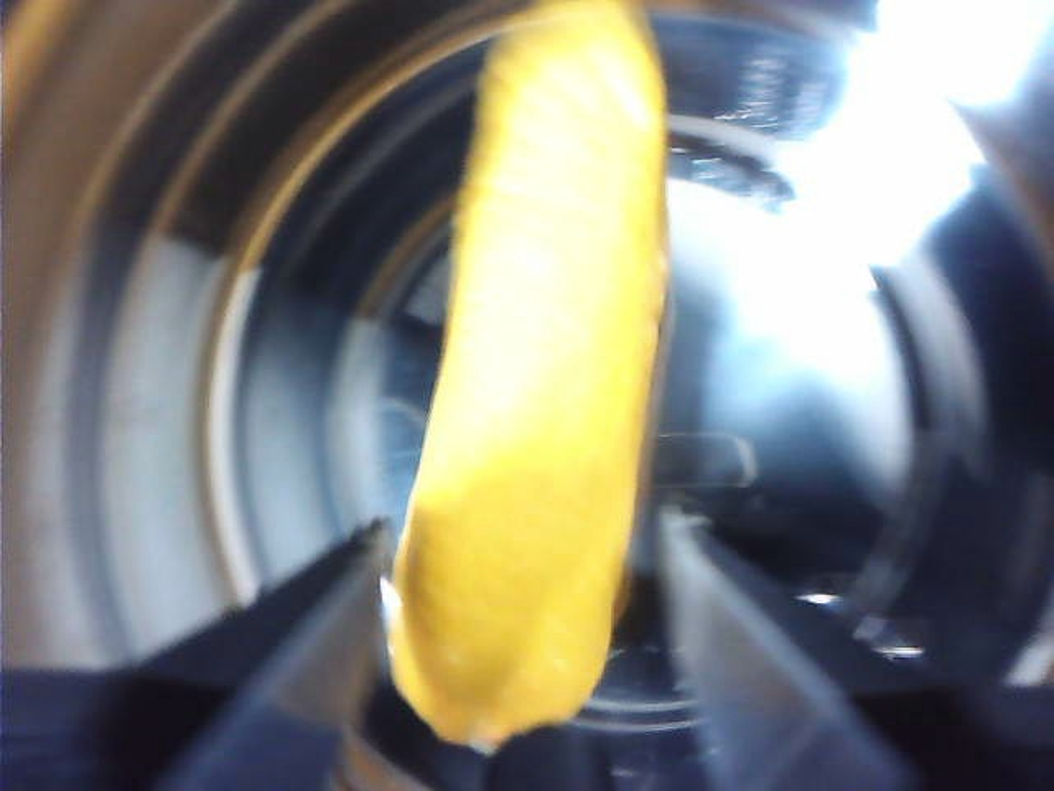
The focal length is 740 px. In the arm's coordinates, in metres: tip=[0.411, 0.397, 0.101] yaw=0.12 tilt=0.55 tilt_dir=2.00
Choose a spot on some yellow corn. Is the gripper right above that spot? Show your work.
Yellow corn: pixel (536, 379)
Going straight down, the gripper lands at: (539, 536)
Error right in the picture ≈ 0.001 m
Error up in the picture ≈ 0.026 m
Picture right, in the arm's axes = (cos(yaw), sin(yaw)) = (cos(0.12), sin(0.12)) = (0.993, 0.120)
Picture up, in the arm's axes = (-sin(yaw), cos(yaw)) = (-0.120, 0.993)
Move = error right * picture right + error up * picture up = 0.001 * (0.993, 0.120) + 0.026 * (-0.120, 0.993) = (-0.002, 0.026) m
Goal = tip + move = (0.411, 0.397) + (-0.002, 0.026) = (0.409, 0.423) m
Distance to move = sqrt((-0.002)^2 + 0.026^2) = 0.026 m
Lined up (within 0.02 m)? 0.026 >= 0.02, so no
